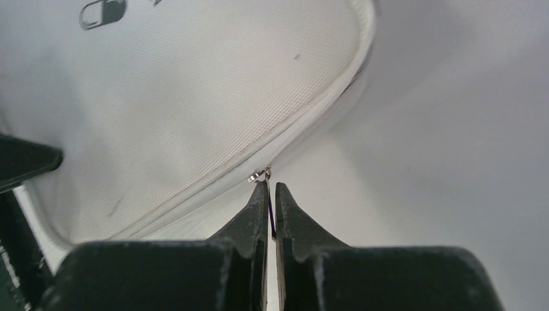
(1) Estimate the camera's range to the spot at pixel (x=464, y=206). Report lengths in inches. Leave out the unit.
Solution: 7.7
(2) How far from the camera would you say the spot at pixel (x=231, y=35) is (inches)? Leave out the unit.
Solution: 5.7
(3) For this image, determine the depth of the small dark pill logo at (x=102, y=13). Report lengths in inches. Leave out the unit.
Solution: 6.7
(4) Who's farther from the camera here, the spot at pixel (x=432, y=215) or the metal slider at (x=261, y=173)?
Solution: spot at pixel (x=432, y=215)
(5) I want to know how far the spot at pixel (x=524, y=242) is from the camera. Report lengths in inches. Leave out the unit.
Solution: 7.3
(6) The spot at pixel (x=81, y=201) closer than 3 in to the lens?
Solution: No
